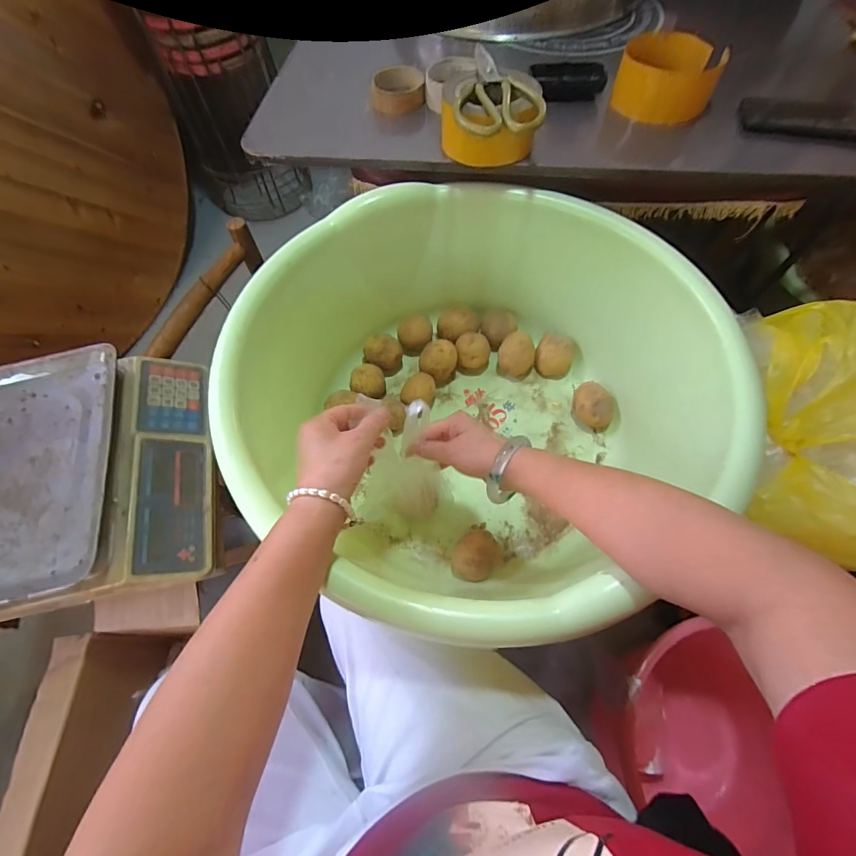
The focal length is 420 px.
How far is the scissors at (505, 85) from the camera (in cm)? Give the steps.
Edges: (479, 43), (479, 135)
Real size across the line of sight ≈ 11.3 cm
Size in pixels = 135 − 43 = 92 px
Depth = focal length × real size / size in pixels = 420 × 11.3 / 92 = 51.6 cm
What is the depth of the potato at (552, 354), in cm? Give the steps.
Edges: (555, 334), (555, 379)
Real size across the line of sight ≈ 7.2 cm
Size in pixels = 379 − 334 = 45 px
Depth = focal length × real size / size in pixels = 420 × 7.2 / 45 = 67.2 cm
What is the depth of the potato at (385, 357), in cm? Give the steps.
Edges: (386, 333), (386, 376)
Real size across the line of sight ≈ 7.0 cm
Size in pixels = 376 − 333 = 43 px
Depth = focal length × real size / size in pixels = 420 × 7.0 / 43 = 68.4 cm
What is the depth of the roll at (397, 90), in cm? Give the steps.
Edges: (370, 90), (424, 90)
Real size across the line of sight ≈ 8.1 cm
Size in pixels = 424 − 370 = 54 px
Depth = focal length × real size / size in pixels = 420 × 8.1 / 54 = 63.0 cm
